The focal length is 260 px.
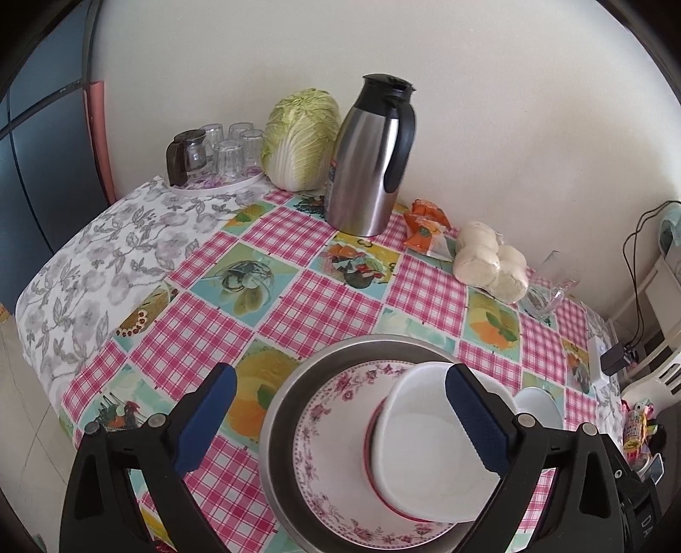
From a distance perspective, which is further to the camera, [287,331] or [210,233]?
[210,233]

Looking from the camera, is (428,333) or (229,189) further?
(229,189)

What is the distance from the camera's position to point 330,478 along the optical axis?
17.5 centimetres

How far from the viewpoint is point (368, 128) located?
317 millimetres

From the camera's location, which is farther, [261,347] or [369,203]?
[369,203]

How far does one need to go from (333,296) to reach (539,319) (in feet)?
1.308

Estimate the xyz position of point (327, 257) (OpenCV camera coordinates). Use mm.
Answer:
(-19, -53, 390)

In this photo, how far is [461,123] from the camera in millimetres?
399

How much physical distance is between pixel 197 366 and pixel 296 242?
0.771 ft

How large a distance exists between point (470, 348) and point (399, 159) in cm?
27.2

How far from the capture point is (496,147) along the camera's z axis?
1.304 feet

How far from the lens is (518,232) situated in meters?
0.493

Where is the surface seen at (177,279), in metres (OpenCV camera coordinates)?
(-0.229, -0.018, 0.318)

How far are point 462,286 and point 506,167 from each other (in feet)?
0.936

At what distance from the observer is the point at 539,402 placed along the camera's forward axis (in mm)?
236

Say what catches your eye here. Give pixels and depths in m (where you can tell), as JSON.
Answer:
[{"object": "steel thermos", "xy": [370, 158], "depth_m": 0.344}, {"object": "floral plate", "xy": [328, 409], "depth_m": 0.214}, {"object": "white bowl", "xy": [426, 443]}, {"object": "metal plate", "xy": [281, 404], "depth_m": 0.193}, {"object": "cabbage", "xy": [300, 141], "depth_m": 0.387}]

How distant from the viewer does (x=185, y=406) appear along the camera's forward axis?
0.073 meters

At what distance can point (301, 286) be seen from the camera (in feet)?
1.148
